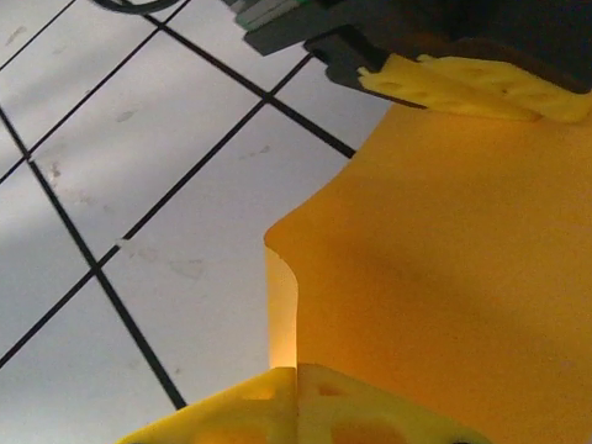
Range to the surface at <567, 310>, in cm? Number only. 12.2
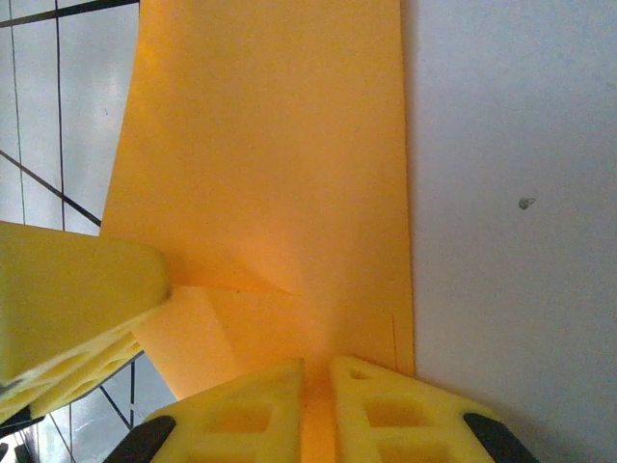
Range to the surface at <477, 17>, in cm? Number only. 6.5
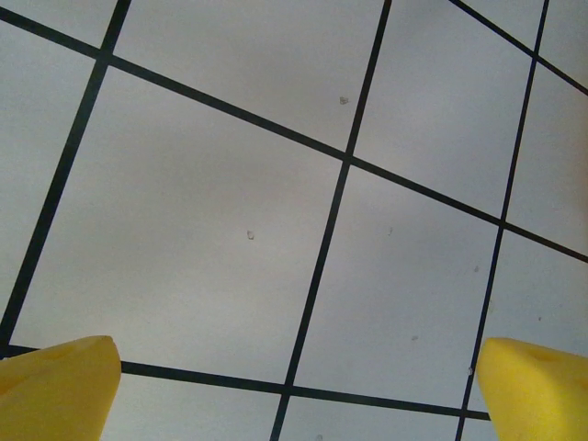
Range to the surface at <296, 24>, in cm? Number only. 15.1
